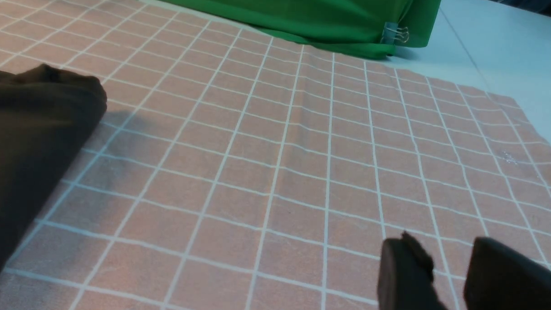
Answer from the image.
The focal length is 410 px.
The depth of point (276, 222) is 13 inches.
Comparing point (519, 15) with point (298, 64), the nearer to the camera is point (298, 64).
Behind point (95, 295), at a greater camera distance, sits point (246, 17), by 16 inches.
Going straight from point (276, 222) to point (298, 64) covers 12 inches.
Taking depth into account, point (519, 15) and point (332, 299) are 43 inches apart.
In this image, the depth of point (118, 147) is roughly 14 inches.
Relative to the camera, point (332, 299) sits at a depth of 11 inches.
